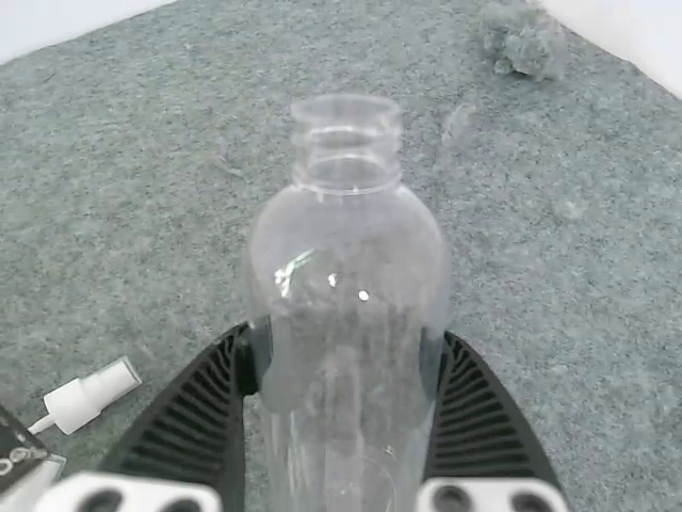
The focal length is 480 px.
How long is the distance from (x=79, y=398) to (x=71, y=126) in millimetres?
228

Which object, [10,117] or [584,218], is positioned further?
[10,117]

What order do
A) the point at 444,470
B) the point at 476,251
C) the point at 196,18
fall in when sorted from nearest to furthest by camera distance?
1. the point at 444,470
2. the point at 476,251
3. the point at 196,18

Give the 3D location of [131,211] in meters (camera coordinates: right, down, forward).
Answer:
(-0.149, -0.031, 0.327)

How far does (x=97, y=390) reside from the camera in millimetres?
246

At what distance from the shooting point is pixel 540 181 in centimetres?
34.6

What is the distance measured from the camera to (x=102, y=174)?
345 millimetres

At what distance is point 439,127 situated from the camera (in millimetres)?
374

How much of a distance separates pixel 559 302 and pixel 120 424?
0.852 feet

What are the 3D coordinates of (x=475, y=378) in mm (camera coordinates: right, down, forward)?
(27, 27, 106)

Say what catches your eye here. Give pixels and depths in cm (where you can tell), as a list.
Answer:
- grey table (160, 160): 35.2 cm
- clear bottle (346, 244)

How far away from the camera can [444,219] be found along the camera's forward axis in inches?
12.85

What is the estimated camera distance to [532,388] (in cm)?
26.7

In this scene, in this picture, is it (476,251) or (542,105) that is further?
(542,105)

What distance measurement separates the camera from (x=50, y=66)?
40.9 centimetres

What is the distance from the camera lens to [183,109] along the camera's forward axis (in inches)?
15.01

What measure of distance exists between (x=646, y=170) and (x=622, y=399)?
18.0cm

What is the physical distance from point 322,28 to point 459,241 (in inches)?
10.08
